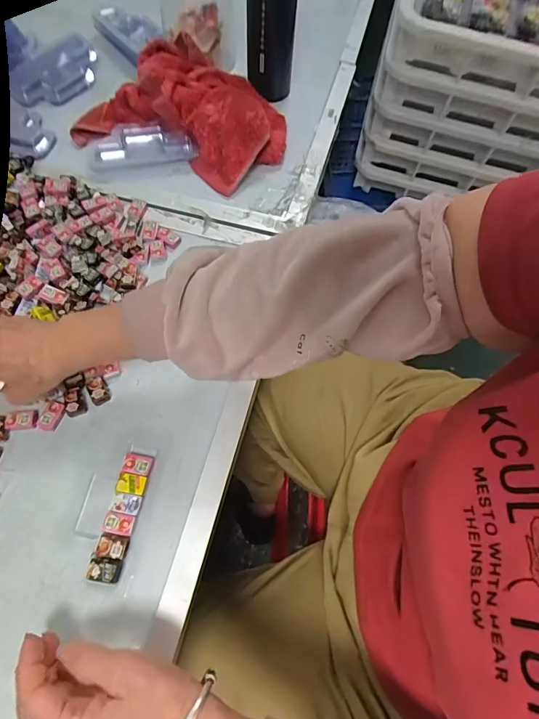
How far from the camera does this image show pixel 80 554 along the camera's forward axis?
1.171 ft

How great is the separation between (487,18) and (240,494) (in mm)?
867

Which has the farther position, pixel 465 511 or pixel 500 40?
pixel 500 40

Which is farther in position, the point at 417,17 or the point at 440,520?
the point at 417,17

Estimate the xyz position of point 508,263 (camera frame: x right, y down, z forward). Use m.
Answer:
(0.114, -0.046, 0.195)

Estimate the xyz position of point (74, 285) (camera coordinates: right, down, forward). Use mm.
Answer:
(-207, -78, 437)

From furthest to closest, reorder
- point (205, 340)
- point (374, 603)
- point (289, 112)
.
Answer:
1. point (289, 112)
2. point (374, 603)
3. point (205, 340)

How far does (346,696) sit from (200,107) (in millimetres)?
660

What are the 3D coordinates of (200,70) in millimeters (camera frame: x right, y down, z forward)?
(-94, -392, 557)

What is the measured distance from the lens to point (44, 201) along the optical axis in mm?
489

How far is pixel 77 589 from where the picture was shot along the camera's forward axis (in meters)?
0.345

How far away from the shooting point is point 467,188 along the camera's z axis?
76.9 cm

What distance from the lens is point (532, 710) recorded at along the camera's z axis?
177 millimetres

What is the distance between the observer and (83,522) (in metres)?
0.369

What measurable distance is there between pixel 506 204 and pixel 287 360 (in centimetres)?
16.6

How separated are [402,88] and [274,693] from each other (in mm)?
793

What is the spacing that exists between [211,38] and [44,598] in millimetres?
704

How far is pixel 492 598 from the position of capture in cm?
20.7

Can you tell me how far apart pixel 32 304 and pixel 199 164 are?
268 mm

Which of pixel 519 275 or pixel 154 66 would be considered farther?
pixel 154 66

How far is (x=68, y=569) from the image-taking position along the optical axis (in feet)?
1.152

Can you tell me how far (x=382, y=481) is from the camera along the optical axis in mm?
398

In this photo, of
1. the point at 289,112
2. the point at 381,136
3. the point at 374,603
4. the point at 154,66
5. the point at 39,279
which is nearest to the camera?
the point at 374,603
